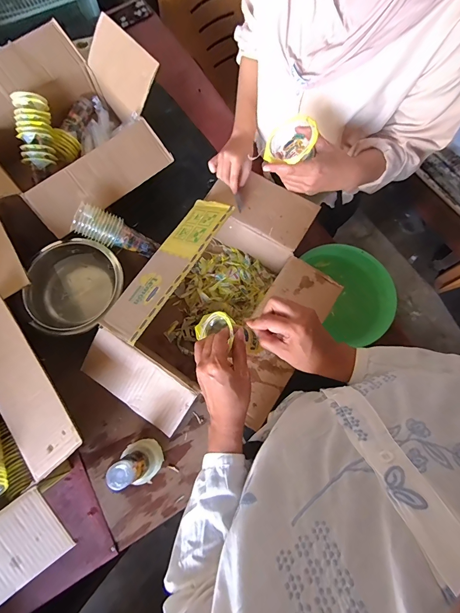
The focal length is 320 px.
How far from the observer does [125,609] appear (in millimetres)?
1192

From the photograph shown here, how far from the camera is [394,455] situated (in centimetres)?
23.9

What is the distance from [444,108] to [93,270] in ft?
2.484

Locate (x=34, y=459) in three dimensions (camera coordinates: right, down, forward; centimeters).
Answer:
(-33.5, 26.2, 54.9)

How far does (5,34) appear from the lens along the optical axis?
1057 millimetres

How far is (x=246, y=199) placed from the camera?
696 millimetres

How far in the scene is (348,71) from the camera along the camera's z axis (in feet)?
1.588

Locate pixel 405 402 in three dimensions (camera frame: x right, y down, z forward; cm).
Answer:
(15.1, 8.3, 27.6)

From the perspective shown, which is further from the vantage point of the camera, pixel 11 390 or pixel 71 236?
pixel 71 236

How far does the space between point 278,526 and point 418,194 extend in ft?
4.966

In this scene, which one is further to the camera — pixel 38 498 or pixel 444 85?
pixel 38 498

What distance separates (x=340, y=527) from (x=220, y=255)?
642mm

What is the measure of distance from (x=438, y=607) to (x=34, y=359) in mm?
608

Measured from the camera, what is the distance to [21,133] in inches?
29.55

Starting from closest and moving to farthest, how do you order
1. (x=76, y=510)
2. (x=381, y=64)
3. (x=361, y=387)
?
(x=361, y=387)
(x=381, y=64)
(x=76, y=510)

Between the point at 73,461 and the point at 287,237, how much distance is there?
2.115 ft

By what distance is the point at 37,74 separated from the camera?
78.6 cm

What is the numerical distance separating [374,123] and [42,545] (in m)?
0.893

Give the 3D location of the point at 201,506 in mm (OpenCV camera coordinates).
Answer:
(-33, 238, 380)

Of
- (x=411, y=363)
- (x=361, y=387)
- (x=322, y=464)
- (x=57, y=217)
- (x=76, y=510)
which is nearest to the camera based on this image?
(x=322, y=464)

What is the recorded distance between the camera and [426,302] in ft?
4.871

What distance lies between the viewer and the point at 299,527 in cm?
22.8

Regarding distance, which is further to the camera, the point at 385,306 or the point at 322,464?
the point at 385,306
